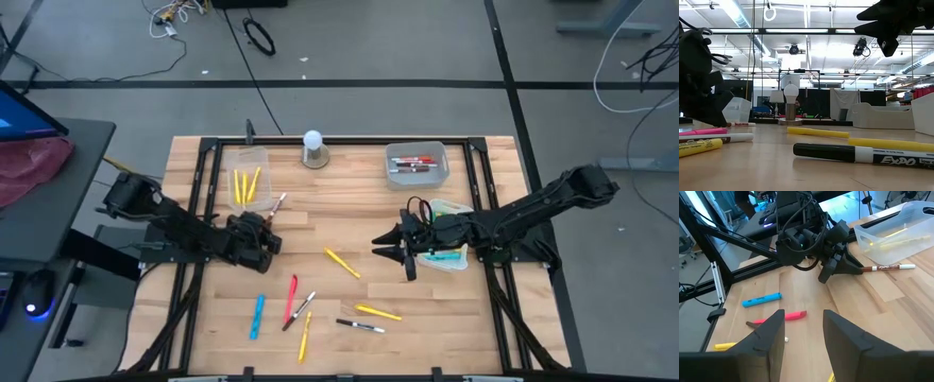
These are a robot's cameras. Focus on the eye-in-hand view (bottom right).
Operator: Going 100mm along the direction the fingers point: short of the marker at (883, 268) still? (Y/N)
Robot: Y.
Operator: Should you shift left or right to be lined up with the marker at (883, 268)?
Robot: right
